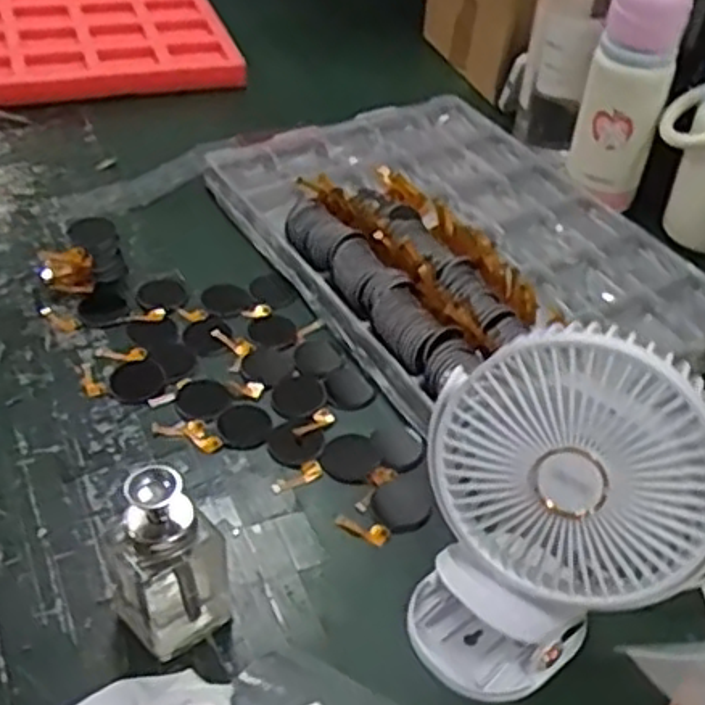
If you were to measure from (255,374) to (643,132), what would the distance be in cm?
44.1

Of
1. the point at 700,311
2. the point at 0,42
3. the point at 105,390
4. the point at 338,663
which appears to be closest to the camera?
the point at 338,663

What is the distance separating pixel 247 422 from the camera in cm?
66.5

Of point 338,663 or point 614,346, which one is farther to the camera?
point 338,663

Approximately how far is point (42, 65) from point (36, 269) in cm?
41.2

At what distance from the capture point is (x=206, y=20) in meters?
1.167

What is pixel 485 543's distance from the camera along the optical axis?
49.2 cm

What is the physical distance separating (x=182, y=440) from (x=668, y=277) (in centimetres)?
45.8

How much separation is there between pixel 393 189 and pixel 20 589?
0.482 metres

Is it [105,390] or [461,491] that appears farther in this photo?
[105,390]

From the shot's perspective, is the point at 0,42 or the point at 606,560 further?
the point at 0,42

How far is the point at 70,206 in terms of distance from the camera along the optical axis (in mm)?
889

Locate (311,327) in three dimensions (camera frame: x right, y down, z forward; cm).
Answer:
(-3.4, -2.0, 75.6)

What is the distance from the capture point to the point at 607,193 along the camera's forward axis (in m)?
0.900

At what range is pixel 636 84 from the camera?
82.9cm

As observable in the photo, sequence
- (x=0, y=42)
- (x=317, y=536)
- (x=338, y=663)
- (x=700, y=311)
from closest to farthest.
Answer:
(x=338, y=663), (x=317, y=536), (x=700, y=311), (x=0, y=42)

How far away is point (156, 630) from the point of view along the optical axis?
502mm

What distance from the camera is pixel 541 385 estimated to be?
45.5 cm

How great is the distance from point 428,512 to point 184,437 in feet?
0.616

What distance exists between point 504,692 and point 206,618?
0.584ft

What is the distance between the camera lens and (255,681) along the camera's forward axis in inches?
20.08

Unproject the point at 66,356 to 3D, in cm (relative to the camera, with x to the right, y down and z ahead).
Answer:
(-22.5, 0.4, 71.8)

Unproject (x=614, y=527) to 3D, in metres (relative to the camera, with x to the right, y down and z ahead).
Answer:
(0.140, 0.094, 0.470)
